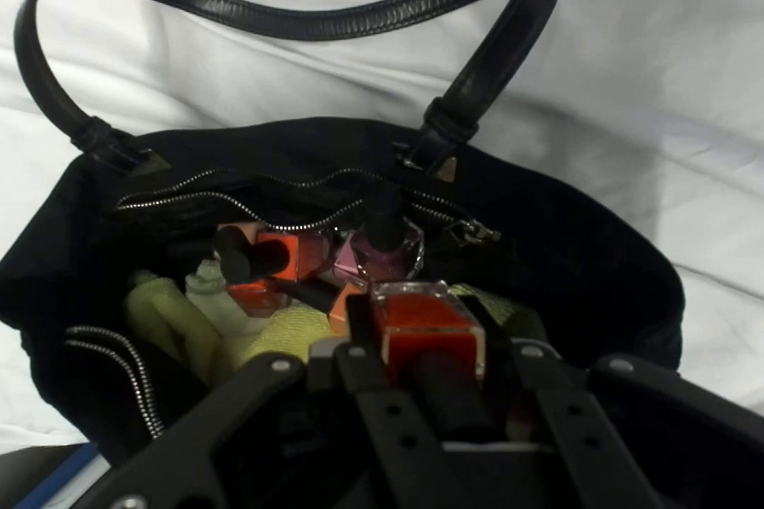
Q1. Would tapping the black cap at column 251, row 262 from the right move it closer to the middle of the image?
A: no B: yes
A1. A: no

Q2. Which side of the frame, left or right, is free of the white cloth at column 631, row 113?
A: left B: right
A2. A: left

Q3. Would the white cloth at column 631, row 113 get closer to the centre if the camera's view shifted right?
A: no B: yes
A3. B: yes

